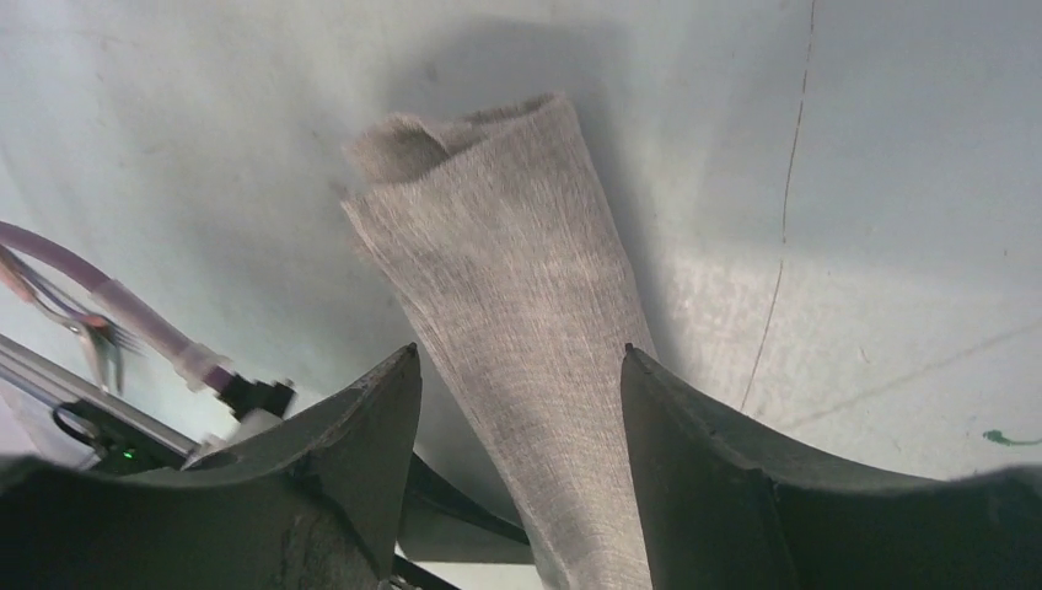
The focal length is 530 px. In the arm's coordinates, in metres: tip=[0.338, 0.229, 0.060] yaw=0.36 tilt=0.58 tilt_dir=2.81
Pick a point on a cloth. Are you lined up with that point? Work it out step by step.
Cloth: pixel (479, 215)
Where the gripper would land: (557, 309)
Error right in the image ≈ -0.021 m
Error up in the image ≈ 0.032 m
Image right, in the arm's axes = (cos(yaw), sin(yaw)) = (cos(0.36), sin(0.36)) = (0.936, 0.352)
Image up, in the arm's axes = (-sin(yaw), cos(yaw)) = (-0.352, 0.936)
Move = error right * image right + error up * image up = -0.021 * (0.936, 0.352) + 0.032 * (-0.352, 0.936) = (-0.031, 0.023) m
New position = tip + move = (0.338, 0.229) + (-0.031, 0.023) = (0.307, 0.252) m
Length of the move = sqrt((-0.031)^2 + 0.023^2) = 0.039 m
Lined up (within 0.02 m)? 0.039 >= 0.02, so no
